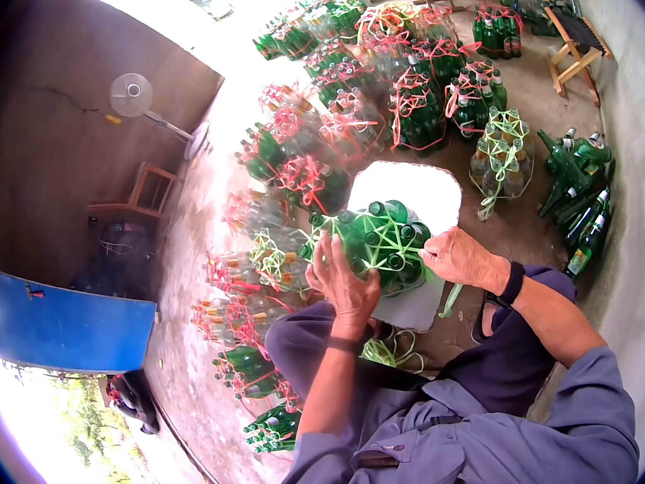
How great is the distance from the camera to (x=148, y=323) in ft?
5.893

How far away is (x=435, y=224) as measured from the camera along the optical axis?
2.000 ft

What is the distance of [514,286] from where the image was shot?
25.2 centimetres

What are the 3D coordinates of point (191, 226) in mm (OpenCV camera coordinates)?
(-1039, -122, 1763)

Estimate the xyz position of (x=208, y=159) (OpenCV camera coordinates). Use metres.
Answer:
(-0.949, -0.669, 1.817)

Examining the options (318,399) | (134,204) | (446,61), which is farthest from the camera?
(134,204)

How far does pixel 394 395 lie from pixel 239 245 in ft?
3.866

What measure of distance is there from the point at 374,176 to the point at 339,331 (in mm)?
481

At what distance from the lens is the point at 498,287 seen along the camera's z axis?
0.887ft

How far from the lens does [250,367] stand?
0.925 m

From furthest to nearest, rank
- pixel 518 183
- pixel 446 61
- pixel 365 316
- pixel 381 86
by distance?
pixel 381 86
pixel 446 61
pixel 518 183
pixel 365 316

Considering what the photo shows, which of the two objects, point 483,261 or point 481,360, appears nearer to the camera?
point 483,261

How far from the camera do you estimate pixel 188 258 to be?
5.482ft

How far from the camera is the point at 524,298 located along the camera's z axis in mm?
242

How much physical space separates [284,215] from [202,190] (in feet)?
3.520

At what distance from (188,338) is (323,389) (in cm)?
155.2

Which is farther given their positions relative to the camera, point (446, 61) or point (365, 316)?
point (446, 61)

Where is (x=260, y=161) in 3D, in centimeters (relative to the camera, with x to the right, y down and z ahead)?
(-29.7, -37.8, 111.5)

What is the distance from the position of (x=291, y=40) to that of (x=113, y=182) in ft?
6.264

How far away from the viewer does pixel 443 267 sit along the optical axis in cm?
33.1

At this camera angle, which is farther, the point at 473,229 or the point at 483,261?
the point at 473,229

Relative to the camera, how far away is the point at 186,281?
1609mm

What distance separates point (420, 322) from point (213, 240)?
137.9cm
